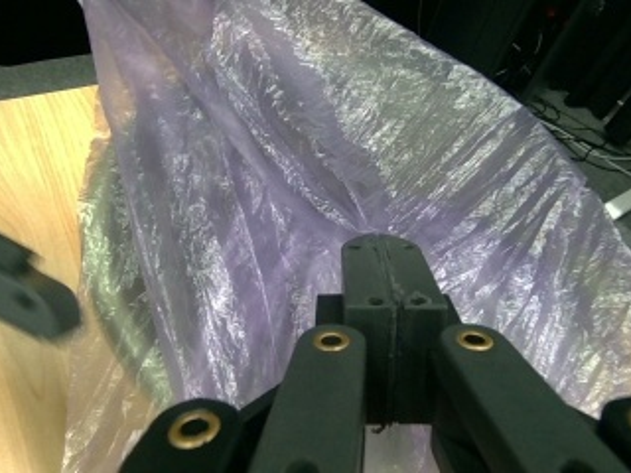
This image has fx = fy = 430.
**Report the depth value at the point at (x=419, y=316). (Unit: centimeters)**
Maybe 7.8 cm.

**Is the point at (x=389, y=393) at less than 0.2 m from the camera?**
Yep.

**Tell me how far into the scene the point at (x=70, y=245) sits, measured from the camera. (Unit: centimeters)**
The camera is 36.7 cm from the point at (x=70, y=245).

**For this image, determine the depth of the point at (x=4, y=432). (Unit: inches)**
That's 11.1 in.

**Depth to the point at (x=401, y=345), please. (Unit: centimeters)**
Roughly 7.9 cm.

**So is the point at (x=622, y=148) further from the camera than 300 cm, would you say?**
Nope.

